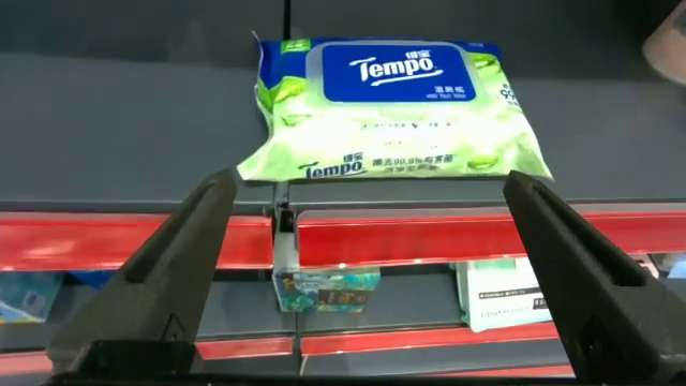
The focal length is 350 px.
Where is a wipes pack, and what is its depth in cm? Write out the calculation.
Location: (384, 108)
Edges: (262, 110), (519, 106)
Apparent span = sqrt((519 - 262)**2 + (110 - 106)**2) = 257 px
Actual span ~ 16.7 cm
Depth = focal length * actual span / apparent span = 350 * 16.7 / 257 = 22.7 cm
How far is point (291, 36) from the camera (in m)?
0.319
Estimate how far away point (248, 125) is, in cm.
26.0
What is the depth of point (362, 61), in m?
0.234
